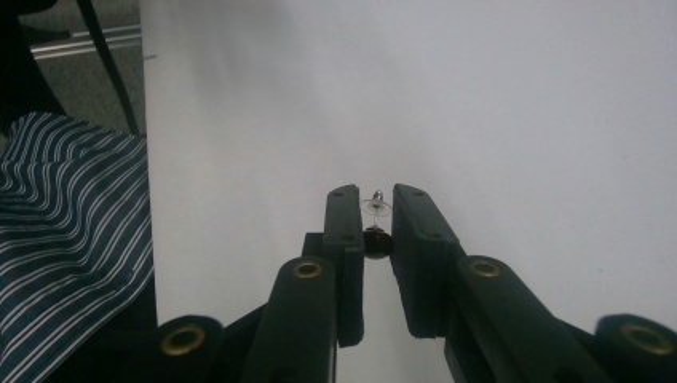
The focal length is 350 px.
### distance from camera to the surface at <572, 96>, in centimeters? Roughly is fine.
24 cm

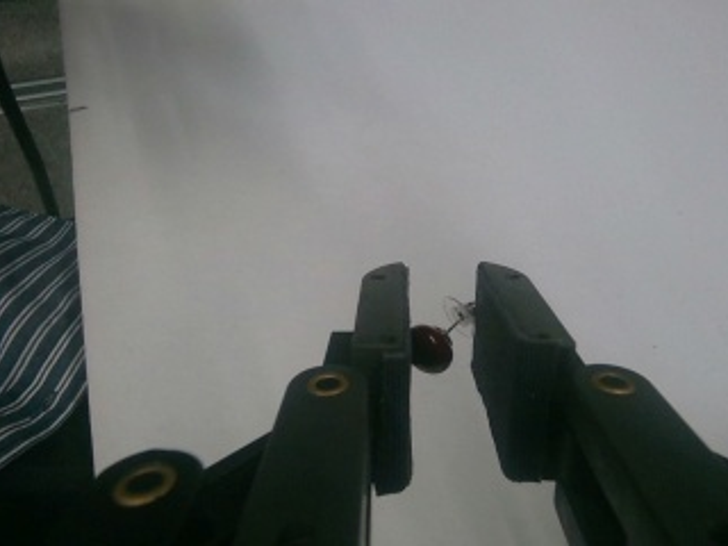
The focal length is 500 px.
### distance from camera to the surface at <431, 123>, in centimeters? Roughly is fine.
27 cm

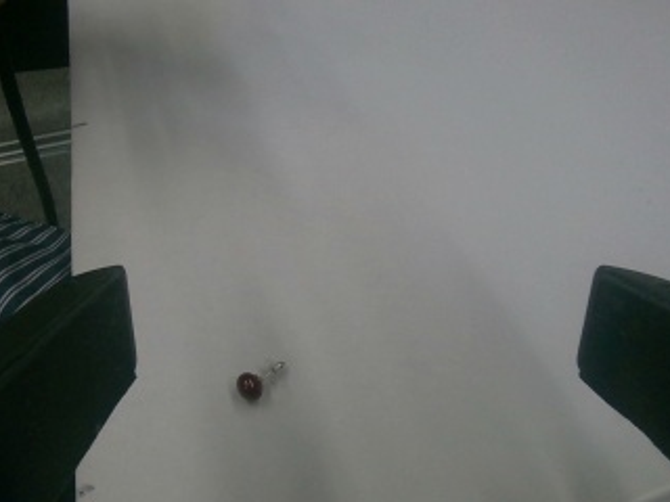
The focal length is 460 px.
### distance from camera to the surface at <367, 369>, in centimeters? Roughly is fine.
19 cm

